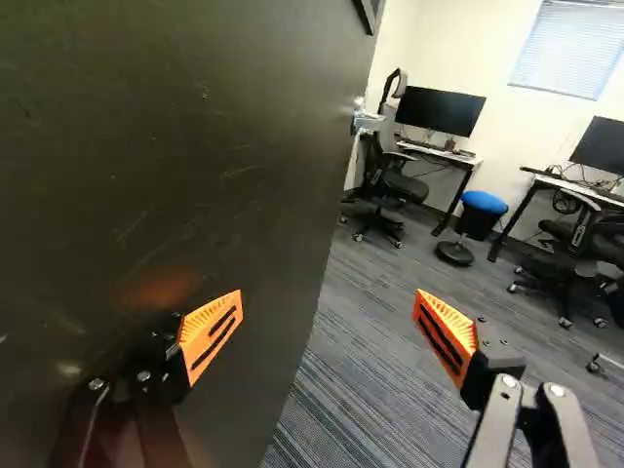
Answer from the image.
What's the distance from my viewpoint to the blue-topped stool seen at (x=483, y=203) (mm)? 1708
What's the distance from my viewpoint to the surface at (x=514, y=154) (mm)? 2268
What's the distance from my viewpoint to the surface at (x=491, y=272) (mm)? 1980
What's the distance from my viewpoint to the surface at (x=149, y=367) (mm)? 104
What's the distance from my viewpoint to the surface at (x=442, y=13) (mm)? 2258
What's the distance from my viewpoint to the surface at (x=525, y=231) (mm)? 2404
